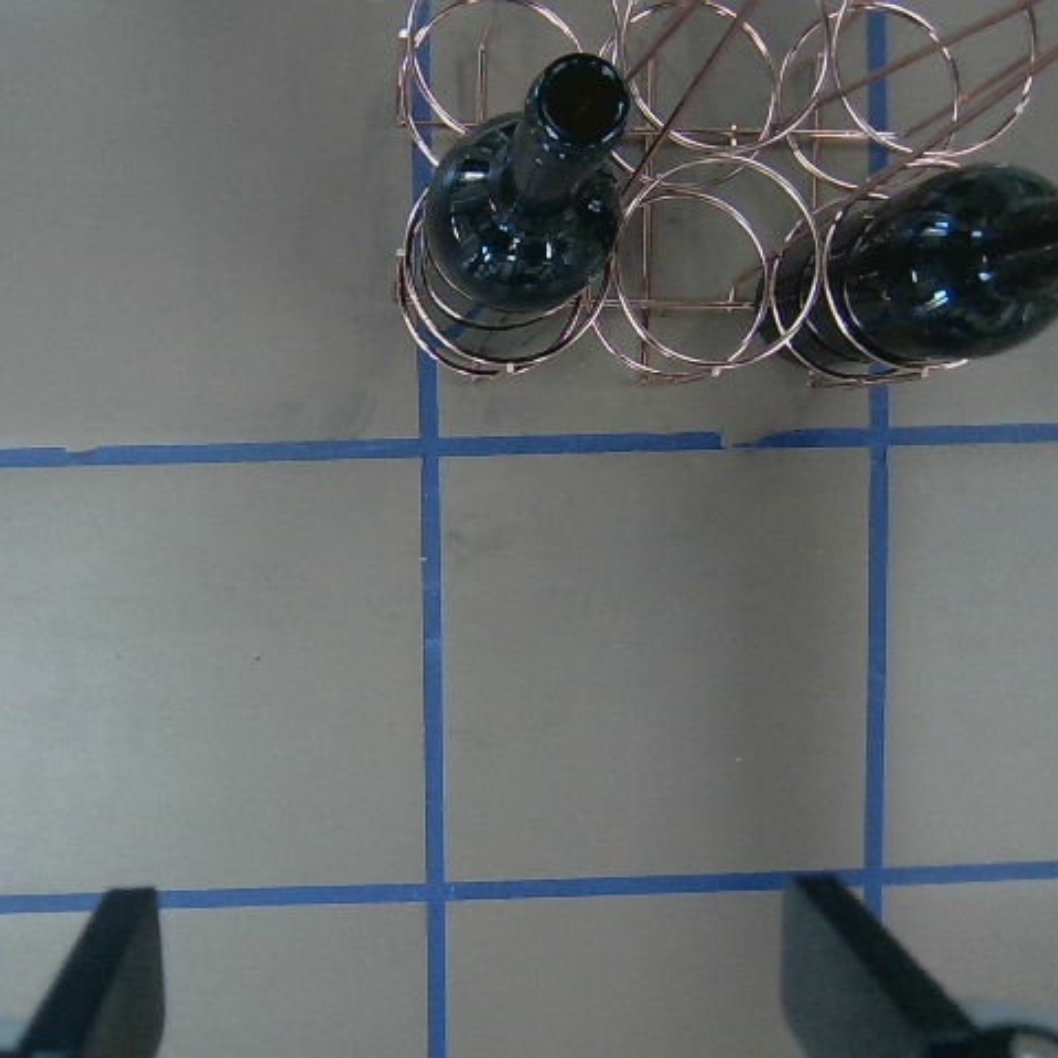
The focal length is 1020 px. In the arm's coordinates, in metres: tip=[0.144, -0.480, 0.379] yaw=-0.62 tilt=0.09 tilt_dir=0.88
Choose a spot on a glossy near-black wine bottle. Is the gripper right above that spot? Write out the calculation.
Glossy near-black wine bottle: at (964, 265)
Going straight down, the gripper lands at: (410, 633)
Error right in the picture ≈ 0.193 m
Error up in the picture ≈ 0.148 m
Picture right, in the arm's axes = (cos(yaw), sin(yaw)) = (cos(-0.62), sin(-0.62)) = (0.814, -0.581)
Picture up, in the arm's axes = (-sin(yaw), cos(yaw)) = (0.581, 0.814)
Move = error right * picture right + error up * picture up = 0.193 * (0.814, -0.581) + 0.148 * (0.581, 0.814) = (0.243, 0.008) m
Goal = tip + move = (0.144, -0.480) + (0.243, 0.008) = (0.387, -0.472) m
Length of the move = sqrt(0.243^2 + 0.008^2) = 0.243 m
Lined up (within 0.02 m)? 0.243 >= 0.02, so no
